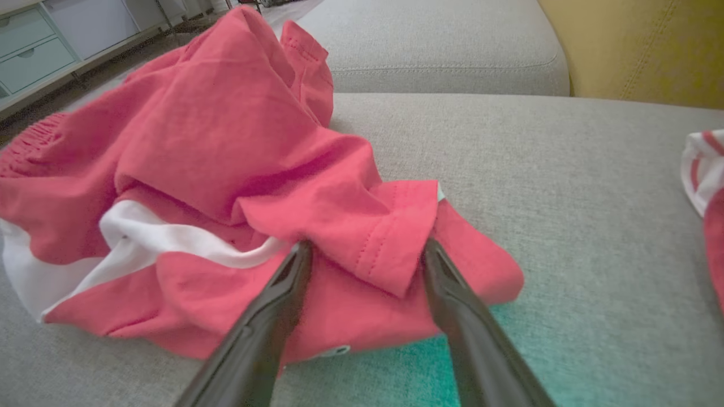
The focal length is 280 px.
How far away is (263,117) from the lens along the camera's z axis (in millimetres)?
117

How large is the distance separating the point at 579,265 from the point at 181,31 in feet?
9.804

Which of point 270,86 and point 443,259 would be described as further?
point 270,86

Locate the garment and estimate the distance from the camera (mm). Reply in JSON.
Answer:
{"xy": [226, 141], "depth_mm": 114}

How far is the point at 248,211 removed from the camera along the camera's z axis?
0.115 m

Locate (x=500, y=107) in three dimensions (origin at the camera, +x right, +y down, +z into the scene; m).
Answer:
(0.117, -0.101, 0.235)

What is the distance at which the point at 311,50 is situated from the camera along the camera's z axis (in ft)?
0.604

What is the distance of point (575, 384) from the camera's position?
9.4 cm

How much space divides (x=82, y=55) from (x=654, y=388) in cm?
259.8

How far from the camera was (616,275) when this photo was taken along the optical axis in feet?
0.380

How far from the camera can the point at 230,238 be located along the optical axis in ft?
0.412

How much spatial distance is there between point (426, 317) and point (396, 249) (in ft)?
0.081

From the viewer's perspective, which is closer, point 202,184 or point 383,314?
point 383,314

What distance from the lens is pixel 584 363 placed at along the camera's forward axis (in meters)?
0.097

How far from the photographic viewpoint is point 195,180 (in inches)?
4.57

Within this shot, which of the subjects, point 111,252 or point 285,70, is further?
point 285,70

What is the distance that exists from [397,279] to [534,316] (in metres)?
0.062

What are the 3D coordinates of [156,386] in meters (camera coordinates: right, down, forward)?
(-0.087, 0.068, 0.114)
